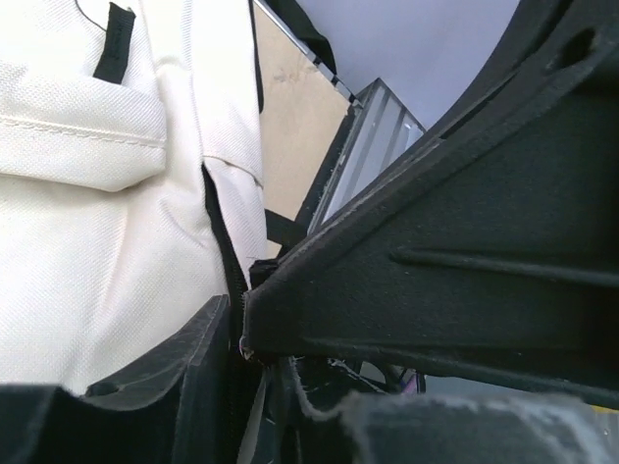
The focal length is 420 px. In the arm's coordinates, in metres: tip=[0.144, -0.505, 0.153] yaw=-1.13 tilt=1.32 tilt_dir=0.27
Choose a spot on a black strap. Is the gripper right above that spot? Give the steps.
Black strap: at (111, 68)
Where the gripper would land: (250, 307)
Gap right in the image ≈ -0.057 m
Gap up in the image ≈ 0.099 m
Image right, in the arm's axes = (cos(yaw), sin(yaw)) = (cos(-1.13), sin(-1.13)) = (0.427, -0.904)
Image up, in the arm's axes = (-sin(yaw), cos(yaw)) = (0.904, 0.427)
Move = gap right × image right + gap up × image up = -0.057 × (0.427, -0.904) + 0.099 × (0.904, 0.427) = (0.065, 0.094) m
Target = tip + move = (0.144, -0.505) + (0.065, 0.094) = (0.209, -0.411) m
Length of the move = √(0.065² + 0.094²) = 0.114 m
Lined up (within 0.02 m)? 0.114 ≥ 0.02, so no
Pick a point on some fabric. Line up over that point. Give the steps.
Fabric: at (35, 265)
Where the gripper would land: (250, 307)
Gap right in the image ≈ -0.066 m
Gap up in the image ≈ 0.015 m
Image right, in the arm's axes = (cos(yaw), sin(yaw)) = (cos(-1.13), sin(-1.13)) = (0.427, -0.904)
Image up, in the arm's axes = (-sin(yaw), cos(yaw)) = (0.904, 0.427)
Move = gap right × image right + gap up × image up = -0.066 × (0.427, -0.904) + 0.015 × (0.904, 0.427) = (-0.015, 0.066) m
Target = tip + move = (0.144, -0.505) + (-0.015, 0.066) = (0.129, -0.439) m
Length of the move = √((-0.015)² + 0.066²) = 0.068 m
Lined up before the move (within 0.02 m)? 0.068 ≥ 0.02, so no
